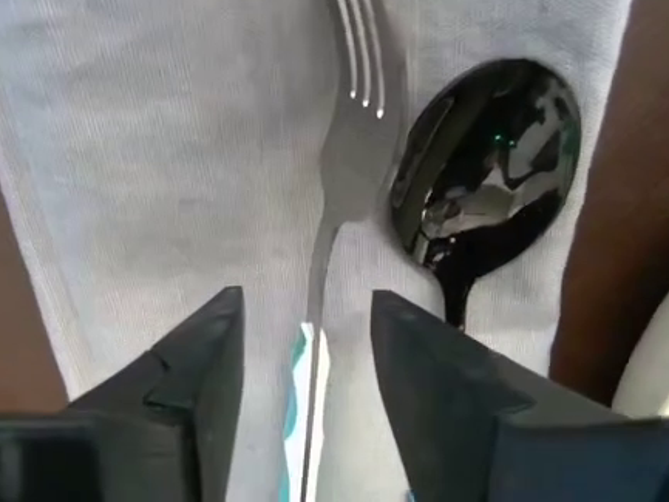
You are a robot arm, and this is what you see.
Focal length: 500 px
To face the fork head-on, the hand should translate 0.005 m right and 0.042 m up.
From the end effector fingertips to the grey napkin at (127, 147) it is 0.053 m.
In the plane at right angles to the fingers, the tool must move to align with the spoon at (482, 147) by 0.032 m right and 0.037 m up.
